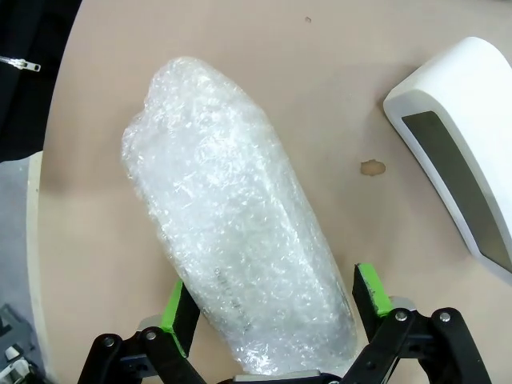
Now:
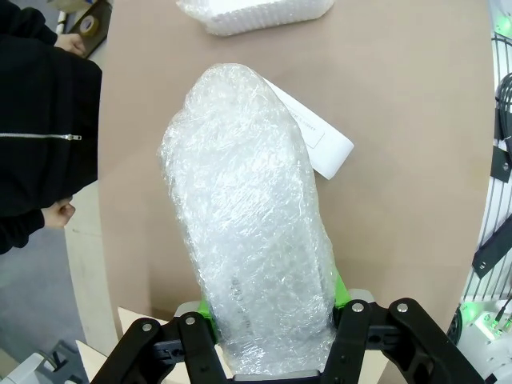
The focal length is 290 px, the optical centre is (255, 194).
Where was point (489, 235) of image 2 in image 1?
out of view
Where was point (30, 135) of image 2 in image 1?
out of view
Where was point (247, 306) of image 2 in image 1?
moved
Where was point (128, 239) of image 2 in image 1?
[80, 282]
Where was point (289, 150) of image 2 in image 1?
moved
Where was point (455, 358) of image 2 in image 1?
on the gripper
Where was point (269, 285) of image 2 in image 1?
moved
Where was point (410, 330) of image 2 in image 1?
on the gripper
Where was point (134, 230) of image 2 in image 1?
[92, 270]
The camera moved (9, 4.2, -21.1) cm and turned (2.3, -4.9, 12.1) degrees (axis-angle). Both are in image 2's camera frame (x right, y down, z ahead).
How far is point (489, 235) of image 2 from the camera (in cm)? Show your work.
In image 1: out of view, so can't triangulate
Depth ≈ 46.6 cm
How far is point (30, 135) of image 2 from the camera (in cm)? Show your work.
In image 1: out of view, so can't triangulate
Depth ≈ 36.4 cm
